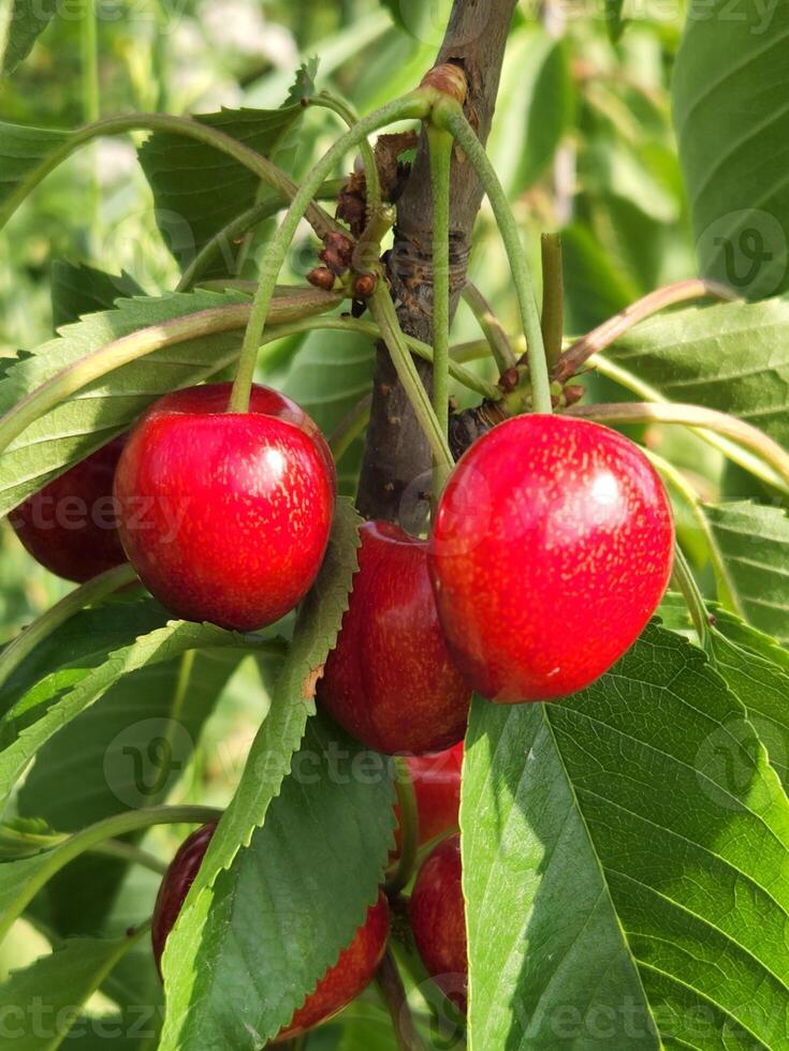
Measure the straight-line distance from the red cherry at (548, 554) to the green stem at (440, 286).
1.3in

Say the depth of the green stem at (440, 286).
7.7in

please estimate depth for the red cherry at (548, 554)
6.9in

Distance to pixel (761, 256) exceeds distance to pixel (462, 554) by how much?
2.8in

Quick check: how far is pixel (410, 719) from pixel (500, 847)?
0.6in

Camera distance of pixel (410, 719)?
7.7in

